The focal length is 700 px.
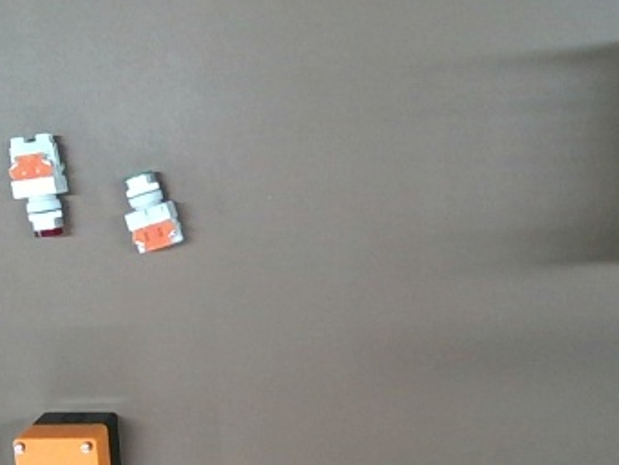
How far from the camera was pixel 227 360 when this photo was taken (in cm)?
60.6

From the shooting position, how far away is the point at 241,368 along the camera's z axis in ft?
1.992

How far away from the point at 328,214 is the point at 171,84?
0.167 meters

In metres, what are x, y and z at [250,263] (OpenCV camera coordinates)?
(-0.051, 0.027, 0.597)

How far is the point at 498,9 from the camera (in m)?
0.574

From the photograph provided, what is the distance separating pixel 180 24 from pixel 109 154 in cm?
12.0

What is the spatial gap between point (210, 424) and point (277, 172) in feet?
0.755

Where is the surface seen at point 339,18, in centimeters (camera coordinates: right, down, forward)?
(2.3, -16.8, 57.6)

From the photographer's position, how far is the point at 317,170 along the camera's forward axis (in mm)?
589

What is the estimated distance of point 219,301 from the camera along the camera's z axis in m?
0.601

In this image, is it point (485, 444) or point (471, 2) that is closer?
point (471, 2)

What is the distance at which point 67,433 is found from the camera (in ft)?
1.849

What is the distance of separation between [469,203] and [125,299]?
0.993 feet

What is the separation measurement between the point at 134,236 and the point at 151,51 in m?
0.150

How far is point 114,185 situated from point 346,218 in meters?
0.197

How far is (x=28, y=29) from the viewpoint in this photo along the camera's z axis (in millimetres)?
578

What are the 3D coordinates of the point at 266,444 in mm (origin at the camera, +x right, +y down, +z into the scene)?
(-38, 190, 614)

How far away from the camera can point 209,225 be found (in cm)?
59.4

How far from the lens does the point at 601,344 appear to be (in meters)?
0.602
